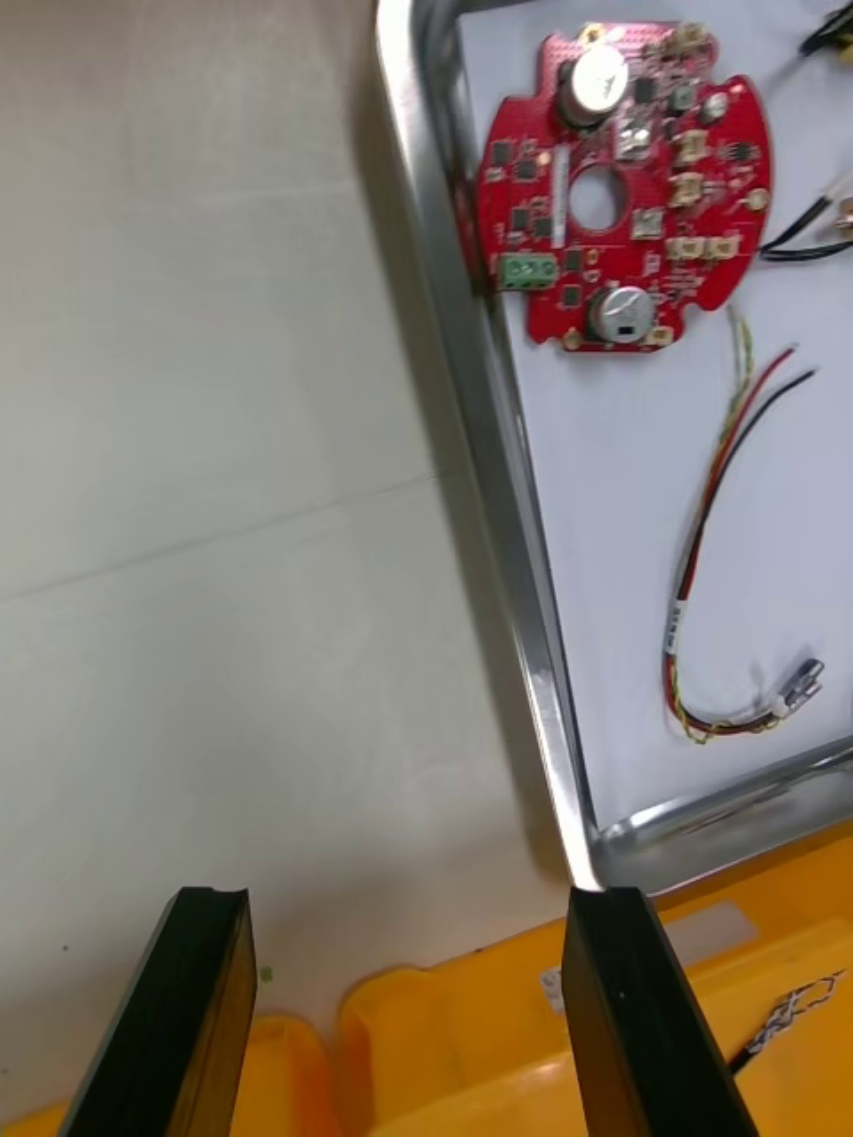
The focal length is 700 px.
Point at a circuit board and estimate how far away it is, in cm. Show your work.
Position in the image: (692, 174)
Opposite edges: (477, 187), (772, 187)
Size in the image = 772 - 477 = 295 px
True size: about 9.3 cm
Depth = focal length * true size / size in the image = 700 * 9.3 / 295 = 22.1 cm
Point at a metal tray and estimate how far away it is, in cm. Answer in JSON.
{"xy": [418, 54], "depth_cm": 18.8}
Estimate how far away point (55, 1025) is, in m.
0.28
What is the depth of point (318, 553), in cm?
23.7
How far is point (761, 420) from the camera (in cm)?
25.8
